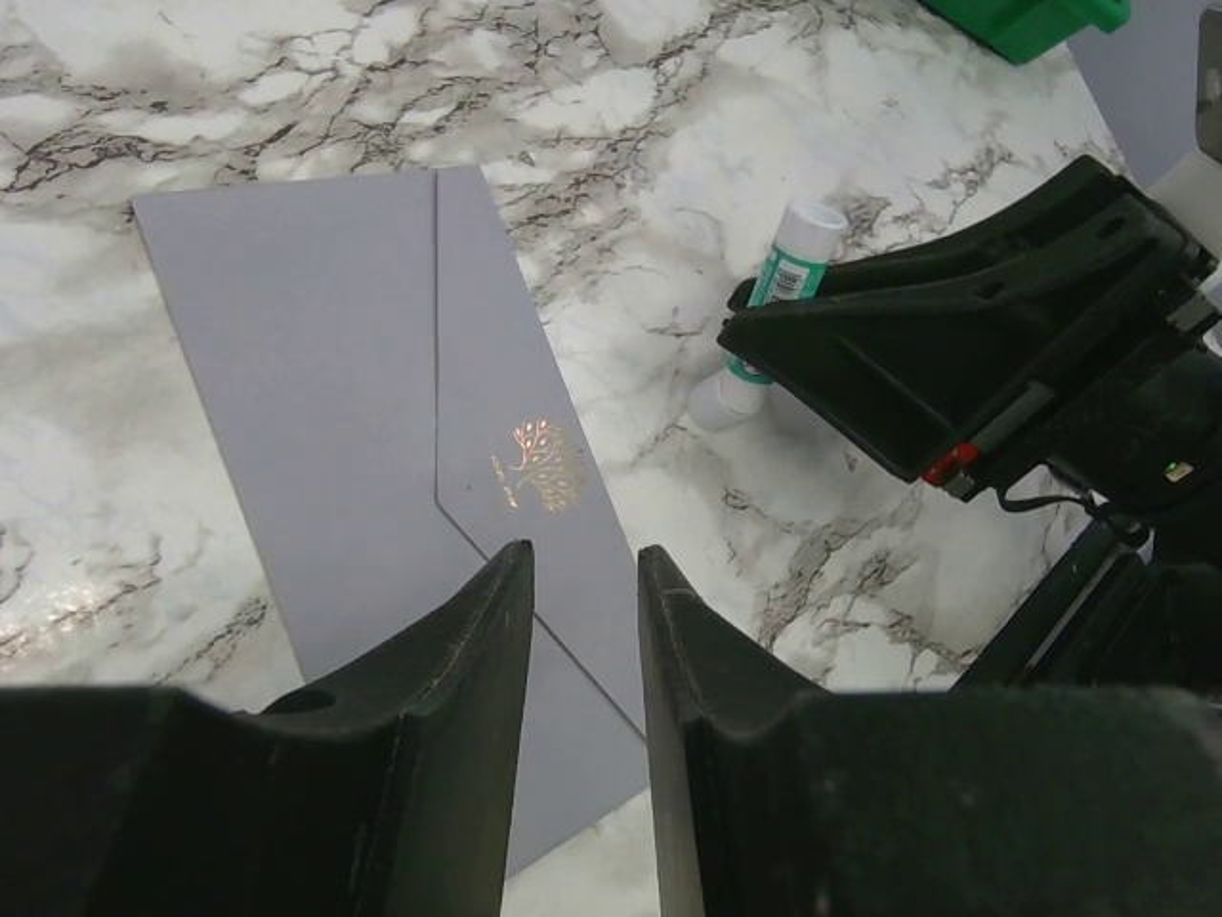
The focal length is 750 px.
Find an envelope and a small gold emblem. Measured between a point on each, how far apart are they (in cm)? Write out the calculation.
Envelope: at (371, 362), depth ~ 23.1 cm
Small gold emblem: at (548, 467), depth ~ 25.2 cm
Offset in the image plane ~ 6.2 cm
Depth offset = 25.2 - 23.1 = 2.1 cm
Total distance = sqrt(offset in the image plane**2 + depth offset**2) = sqrt(6.2**2 + 2.1**2) = 6.5 cm
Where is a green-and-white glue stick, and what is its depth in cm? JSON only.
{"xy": [732, 392], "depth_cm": 26.8}
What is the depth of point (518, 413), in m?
0.251
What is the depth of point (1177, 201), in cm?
22.0
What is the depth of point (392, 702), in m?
0.074
